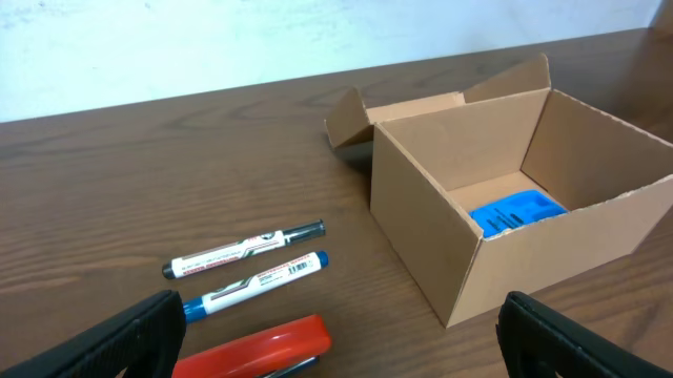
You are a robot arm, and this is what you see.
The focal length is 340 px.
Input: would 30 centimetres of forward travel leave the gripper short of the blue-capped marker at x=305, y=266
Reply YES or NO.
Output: NO
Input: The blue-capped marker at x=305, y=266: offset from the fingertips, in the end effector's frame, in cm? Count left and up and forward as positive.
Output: [3, -11, 15]
